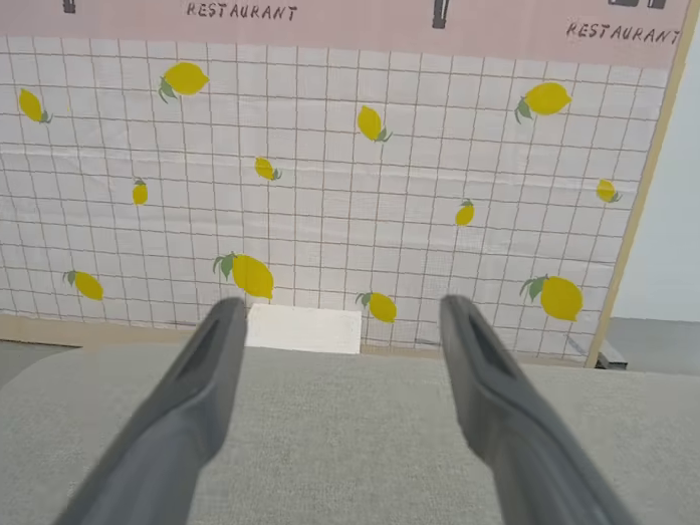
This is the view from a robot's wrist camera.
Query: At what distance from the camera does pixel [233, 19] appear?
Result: About 78.0 centimetres.
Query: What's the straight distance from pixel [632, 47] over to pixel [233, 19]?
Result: It's about 63.3 centimetres.
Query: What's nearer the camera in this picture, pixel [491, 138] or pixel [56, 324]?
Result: Pixel [491, 138] is closer to the camera.
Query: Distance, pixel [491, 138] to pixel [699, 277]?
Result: ~66.1 centimetres
